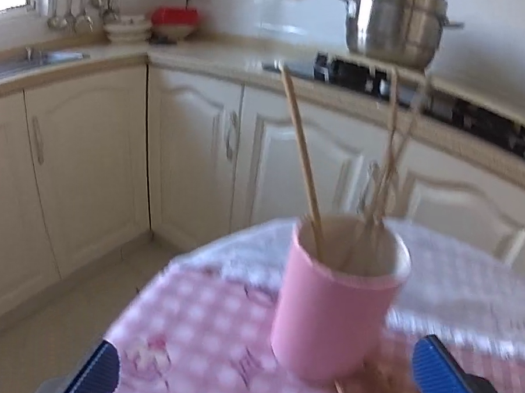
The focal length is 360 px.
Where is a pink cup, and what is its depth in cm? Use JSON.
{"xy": [330, 314], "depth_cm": 21.8}
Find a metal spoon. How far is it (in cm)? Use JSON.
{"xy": [85, 25], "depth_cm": 121.0}
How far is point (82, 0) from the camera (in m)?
1.14
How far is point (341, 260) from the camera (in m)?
0.26
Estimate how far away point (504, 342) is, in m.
0.30
